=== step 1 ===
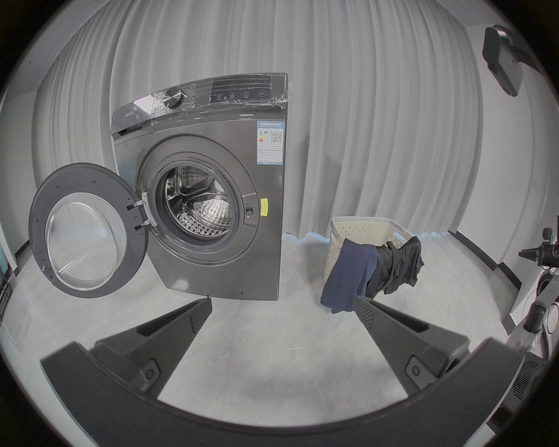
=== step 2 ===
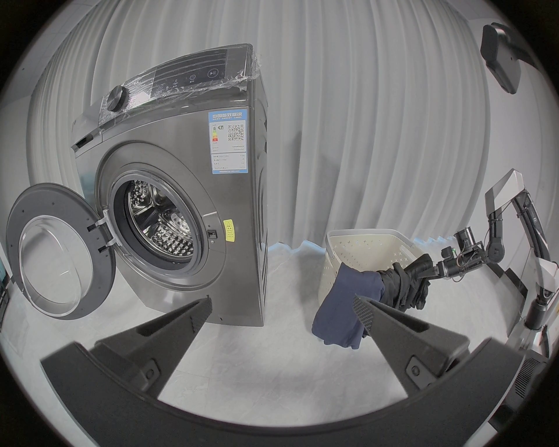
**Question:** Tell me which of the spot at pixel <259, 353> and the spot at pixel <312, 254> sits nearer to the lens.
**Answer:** the spot at pixel <259, 353>

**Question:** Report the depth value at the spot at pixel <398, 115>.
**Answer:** 0.614 meters

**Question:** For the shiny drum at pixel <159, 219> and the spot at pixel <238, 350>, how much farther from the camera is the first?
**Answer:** 0.160 meters

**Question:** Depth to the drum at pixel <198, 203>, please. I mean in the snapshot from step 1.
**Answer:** 0.761 meters

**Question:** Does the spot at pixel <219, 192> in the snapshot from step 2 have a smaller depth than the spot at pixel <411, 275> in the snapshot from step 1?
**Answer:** yes

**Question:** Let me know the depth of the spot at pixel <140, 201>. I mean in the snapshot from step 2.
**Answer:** 0.542 meters

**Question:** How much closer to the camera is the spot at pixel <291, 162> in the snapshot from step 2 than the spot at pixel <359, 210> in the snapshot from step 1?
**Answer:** 0.222 meters

